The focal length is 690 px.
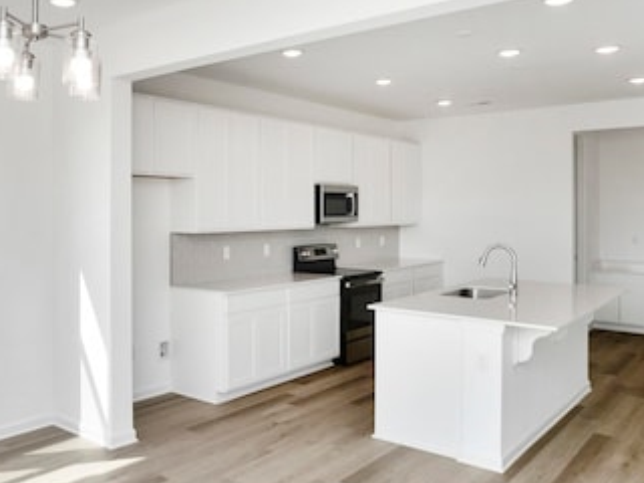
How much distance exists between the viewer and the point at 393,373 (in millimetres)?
4461

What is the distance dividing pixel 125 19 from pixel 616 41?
125 inches

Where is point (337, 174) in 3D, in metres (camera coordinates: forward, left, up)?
(6.78, -0.13, 0.67)

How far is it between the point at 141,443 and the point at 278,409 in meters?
1.14

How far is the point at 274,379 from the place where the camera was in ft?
18.5

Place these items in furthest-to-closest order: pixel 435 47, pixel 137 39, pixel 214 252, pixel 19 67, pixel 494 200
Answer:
1. pixel 494 200
2. pixel 214 252
3. pixel 435 47
4. pixel 137 39
5. pixel 19 67

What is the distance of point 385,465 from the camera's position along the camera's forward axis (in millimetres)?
4077

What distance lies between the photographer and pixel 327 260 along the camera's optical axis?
668 cm

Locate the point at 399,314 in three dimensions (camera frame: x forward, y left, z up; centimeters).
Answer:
(446, -46, -45)

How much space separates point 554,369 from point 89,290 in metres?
3.08

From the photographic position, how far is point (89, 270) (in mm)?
4155

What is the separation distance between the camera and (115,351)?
4.12 m

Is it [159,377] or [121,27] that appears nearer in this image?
[121,27]

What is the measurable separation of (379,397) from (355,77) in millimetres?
2612

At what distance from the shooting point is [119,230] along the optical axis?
13.4 feet

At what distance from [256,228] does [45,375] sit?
2.12 meters

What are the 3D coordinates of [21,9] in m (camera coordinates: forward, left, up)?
(3.49, 1.65, 1.28)

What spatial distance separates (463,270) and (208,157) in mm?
4070

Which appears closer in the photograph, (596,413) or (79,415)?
(79,415)

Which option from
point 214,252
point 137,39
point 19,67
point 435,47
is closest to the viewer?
point 19,67

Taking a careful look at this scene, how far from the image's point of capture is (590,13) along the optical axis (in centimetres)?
402

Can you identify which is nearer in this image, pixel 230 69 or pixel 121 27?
pixel 121 27

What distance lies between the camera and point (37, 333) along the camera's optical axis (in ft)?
14.1
